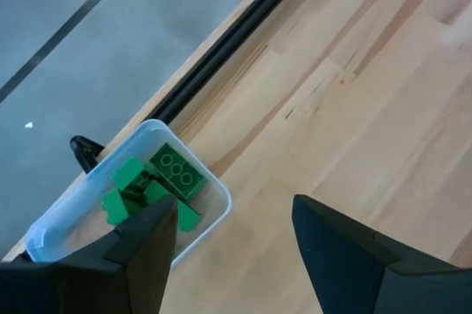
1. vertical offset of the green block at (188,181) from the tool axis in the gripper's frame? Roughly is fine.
For the arm to point straight at the green block at (188,181), its up/down shift in the gripper's frame is 8 centimeters down.
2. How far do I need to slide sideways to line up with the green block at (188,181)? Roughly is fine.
The left/right gap between the gripper fingers and the green block at (188,181) measures 4 centimeters to the left.
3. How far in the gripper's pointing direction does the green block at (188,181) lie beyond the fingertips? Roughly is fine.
Along the gripper's pointing direction, the green block at (188,181) lies ahead of the fingertips by 19 centimeters.
